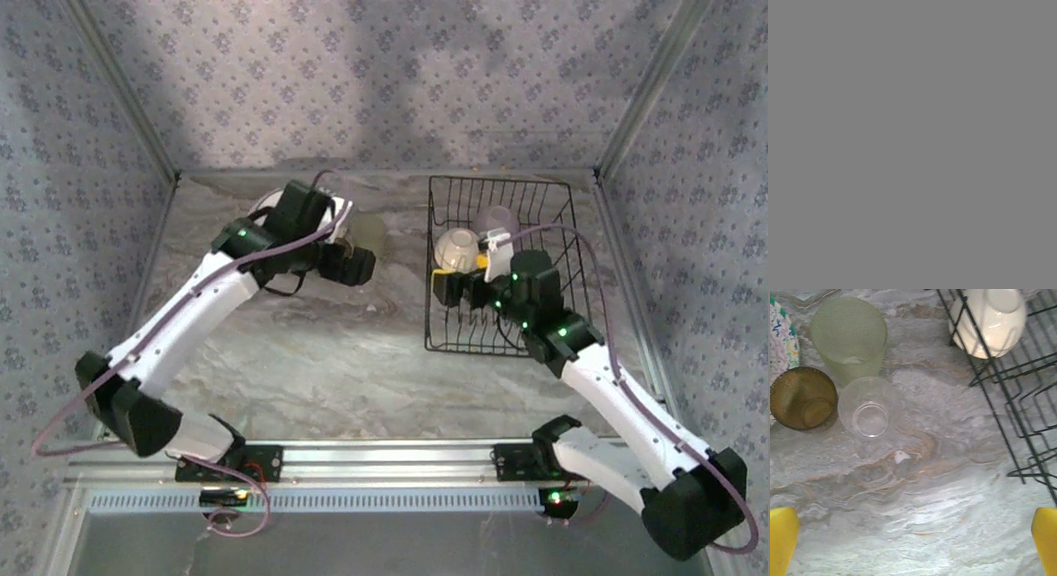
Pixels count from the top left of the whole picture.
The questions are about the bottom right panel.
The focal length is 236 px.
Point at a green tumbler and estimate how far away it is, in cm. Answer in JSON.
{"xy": [849, 337], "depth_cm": 24.2}
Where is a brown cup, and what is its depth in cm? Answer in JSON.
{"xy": [803, 398], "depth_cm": 32.0}
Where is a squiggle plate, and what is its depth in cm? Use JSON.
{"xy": [780, 343], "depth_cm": 32.6}
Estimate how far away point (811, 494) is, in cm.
31.6
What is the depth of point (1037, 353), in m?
0.407
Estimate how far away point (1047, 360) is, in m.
0.407
